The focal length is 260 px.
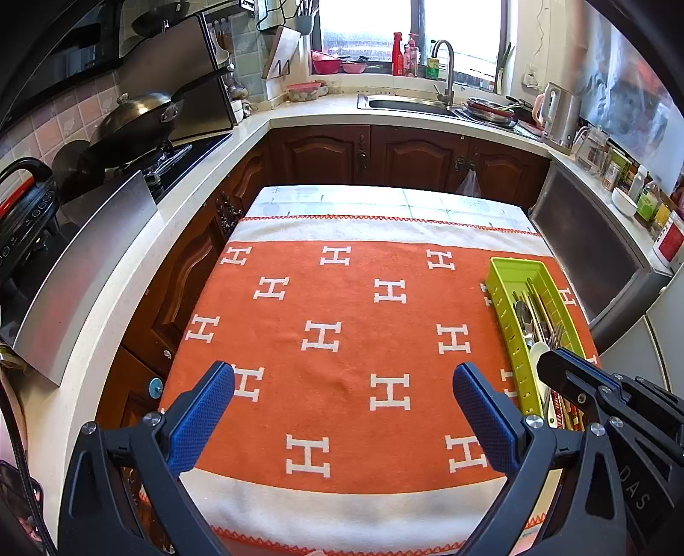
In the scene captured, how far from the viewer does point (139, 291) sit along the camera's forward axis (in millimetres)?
297

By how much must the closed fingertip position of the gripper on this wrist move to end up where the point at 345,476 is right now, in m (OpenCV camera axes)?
(0.005, 0.157, 0.091)

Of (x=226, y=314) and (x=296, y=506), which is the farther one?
(x=226, y=314)

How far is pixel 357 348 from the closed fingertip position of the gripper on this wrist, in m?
0.195

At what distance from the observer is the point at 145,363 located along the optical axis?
32.4 cm

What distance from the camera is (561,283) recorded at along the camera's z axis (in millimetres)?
382

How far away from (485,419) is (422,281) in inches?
12.79

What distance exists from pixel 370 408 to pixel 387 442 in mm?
44

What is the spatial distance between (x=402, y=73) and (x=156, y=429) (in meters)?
1.520

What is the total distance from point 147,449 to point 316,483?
22.6 centimetres

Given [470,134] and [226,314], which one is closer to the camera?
[226,314]

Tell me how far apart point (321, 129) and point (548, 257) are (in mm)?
777

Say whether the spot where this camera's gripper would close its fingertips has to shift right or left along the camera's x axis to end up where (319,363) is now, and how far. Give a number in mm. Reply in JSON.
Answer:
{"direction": "left", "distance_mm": 25}

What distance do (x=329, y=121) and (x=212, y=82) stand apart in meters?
0.413

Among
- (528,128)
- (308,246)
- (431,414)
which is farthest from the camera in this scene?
(528,128)

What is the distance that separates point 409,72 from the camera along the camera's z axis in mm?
972

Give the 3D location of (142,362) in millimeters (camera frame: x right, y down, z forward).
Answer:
(-312, 114, 318)

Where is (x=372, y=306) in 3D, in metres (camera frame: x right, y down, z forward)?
(0.043, 0.022, 0.361)

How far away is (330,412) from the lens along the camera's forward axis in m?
0.269

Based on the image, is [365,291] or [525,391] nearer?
[525,391]

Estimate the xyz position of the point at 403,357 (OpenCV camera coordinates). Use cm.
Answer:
(7.7, 8.3, 31.0)

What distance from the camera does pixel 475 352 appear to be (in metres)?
0.309

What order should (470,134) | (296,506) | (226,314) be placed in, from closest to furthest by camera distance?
(296,506)
(226,314)
(470,134)

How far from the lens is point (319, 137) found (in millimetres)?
799

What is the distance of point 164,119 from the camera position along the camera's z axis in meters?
0.412

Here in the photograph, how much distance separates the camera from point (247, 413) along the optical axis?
266 millimetres

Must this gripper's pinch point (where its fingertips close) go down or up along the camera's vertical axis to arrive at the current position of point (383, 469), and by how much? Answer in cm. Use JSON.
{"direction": "down", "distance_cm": 15.1}
